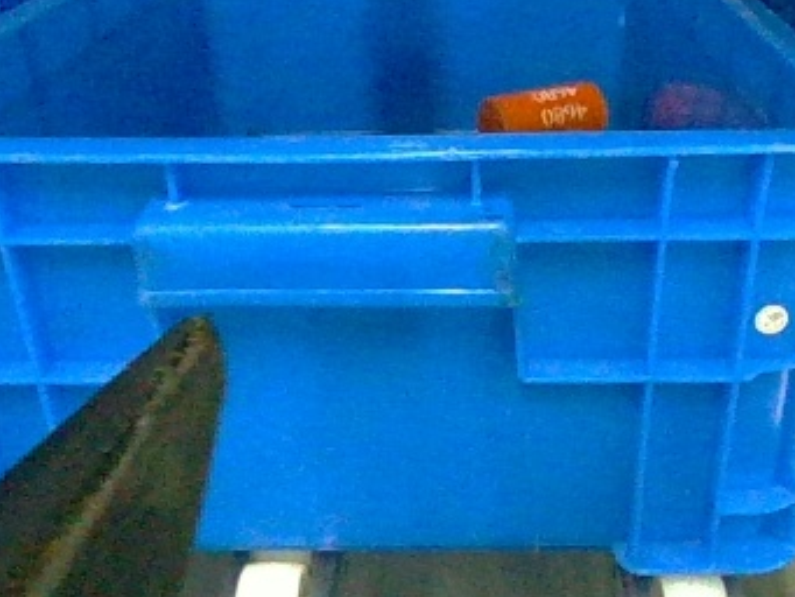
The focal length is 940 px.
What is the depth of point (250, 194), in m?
0.26
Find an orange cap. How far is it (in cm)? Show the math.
Location: (570, 103)
Edges: (480, 111), (606, 105)
Size in the image = sqrt((606 - 480)^2 + (111 - 105)^2) = 126 px
Real size: about 8.3 cm
Depth = focal length * real size / size in the image = 940 * 8.3 / 126 = 61.9 cm
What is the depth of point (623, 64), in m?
0.65
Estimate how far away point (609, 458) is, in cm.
29.8
